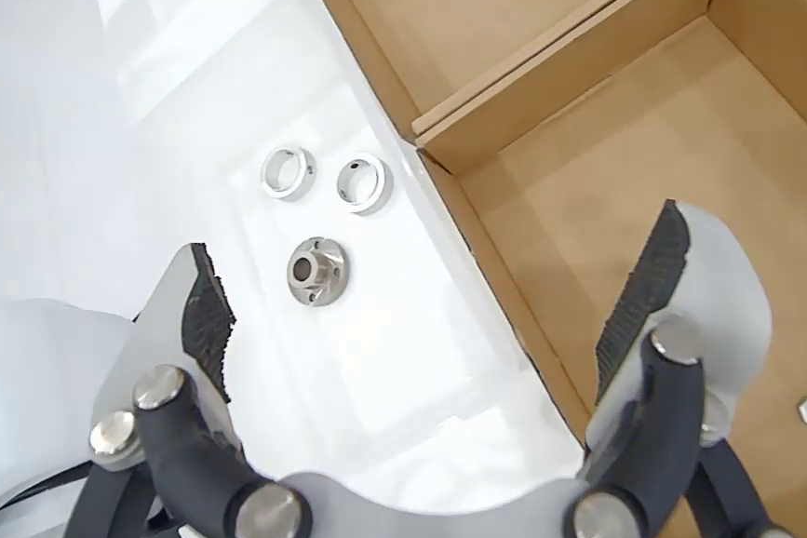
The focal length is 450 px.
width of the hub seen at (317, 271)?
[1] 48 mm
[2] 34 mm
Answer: [1] 48 mm
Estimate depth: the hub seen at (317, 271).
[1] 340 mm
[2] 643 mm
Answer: [1] 340 mm
